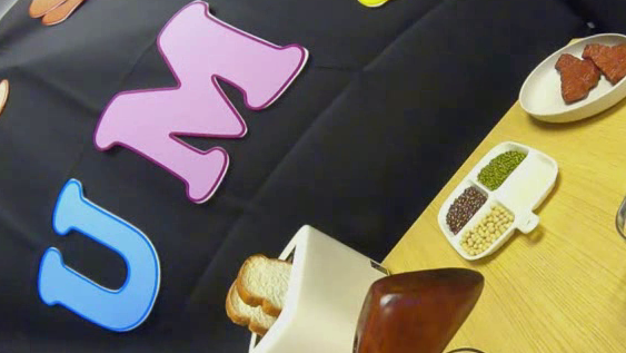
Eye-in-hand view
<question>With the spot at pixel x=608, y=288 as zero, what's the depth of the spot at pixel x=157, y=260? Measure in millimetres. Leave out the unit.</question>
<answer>505</answer>
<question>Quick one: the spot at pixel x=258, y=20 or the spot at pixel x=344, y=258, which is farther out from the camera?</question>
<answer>spot at pixel x=258, y=20</answer>
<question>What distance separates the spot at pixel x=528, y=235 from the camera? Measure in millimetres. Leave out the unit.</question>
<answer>313</answer>
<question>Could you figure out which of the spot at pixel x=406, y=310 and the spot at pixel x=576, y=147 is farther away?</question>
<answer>spot at pixel x=576, y=147</answer>
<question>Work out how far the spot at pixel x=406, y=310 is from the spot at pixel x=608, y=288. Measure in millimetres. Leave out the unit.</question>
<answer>230</answer>
